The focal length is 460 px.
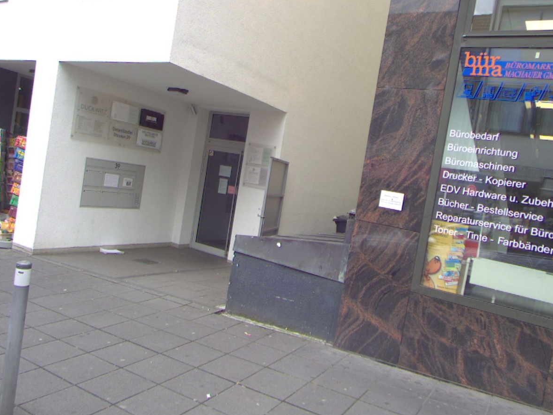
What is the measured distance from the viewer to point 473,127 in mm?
4179

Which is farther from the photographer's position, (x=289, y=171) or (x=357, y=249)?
(x=289, y=171)

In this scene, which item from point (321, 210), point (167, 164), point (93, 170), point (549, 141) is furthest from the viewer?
point (549, 141)

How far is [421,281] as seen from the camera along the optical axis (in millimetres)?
4020

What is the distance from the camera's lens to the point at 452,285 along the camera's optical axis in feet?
13.3

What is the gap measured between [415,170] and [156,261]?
210 inches

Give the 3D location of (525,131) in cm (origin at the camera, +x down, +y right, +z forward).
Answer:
(-126, 427, 798)

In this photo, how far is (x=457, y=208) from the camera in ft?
13.0

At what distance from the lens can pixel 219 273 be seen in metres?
7.65

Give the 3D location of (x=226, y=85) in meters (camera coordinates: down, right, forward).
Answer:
(-1.74, -0.75, 6.82)

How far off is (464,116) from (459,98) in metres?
0.16

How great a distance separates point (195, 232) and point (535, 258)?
7.25m

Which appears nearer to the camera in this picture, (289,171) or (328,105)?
(289,171)

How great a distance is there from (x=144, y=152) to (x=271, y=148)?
7.94 feet

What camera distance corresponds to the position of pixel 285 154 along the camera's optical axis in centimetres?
857

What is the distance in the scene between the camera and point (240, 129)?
11173 millimetres

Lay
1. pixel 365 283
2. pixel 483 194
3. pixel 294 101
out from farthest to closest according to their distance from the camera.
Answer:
pixel 294 101 > pixel 365 283 > pixel 483 194

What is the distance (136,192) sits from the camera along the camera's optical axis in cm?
865

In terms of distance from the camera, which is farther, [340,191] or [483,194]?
[340,191]

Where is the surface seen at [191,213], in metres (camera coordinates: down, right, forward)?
(0.12, -1.81, 9.83)

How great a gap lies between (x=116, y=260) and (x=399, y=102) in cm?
539

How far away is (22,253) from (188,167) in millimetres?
3559

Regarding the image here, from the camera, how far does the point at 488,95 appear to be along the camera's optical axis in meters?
3.83
